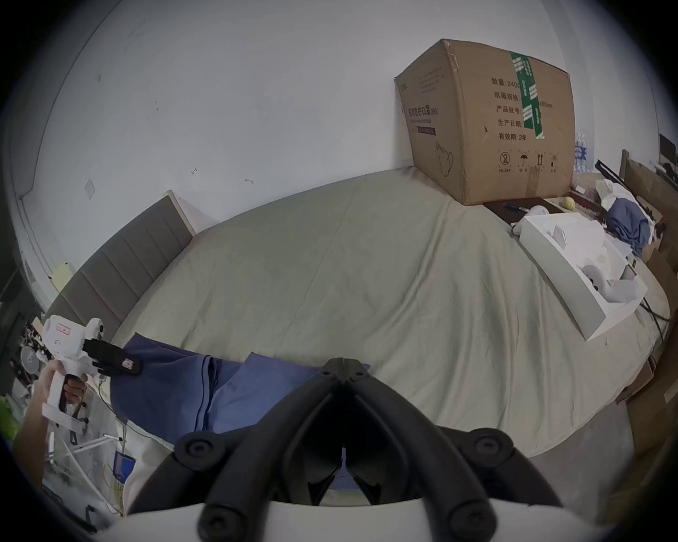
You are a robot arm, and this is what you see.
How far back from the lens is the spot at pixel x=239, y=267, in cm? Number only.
60.6

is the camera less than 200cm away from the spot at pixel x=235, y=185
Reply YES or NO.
YES

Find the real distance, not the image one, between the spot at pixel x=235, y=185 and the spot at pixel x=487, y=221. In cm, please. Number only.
126.6

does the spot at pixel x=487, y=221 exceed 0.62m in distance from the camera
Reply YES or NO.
NO

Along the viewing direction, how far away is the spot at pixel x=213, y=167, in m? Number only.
1.022

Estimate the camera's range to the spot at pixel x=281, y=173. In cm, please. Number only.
107.2

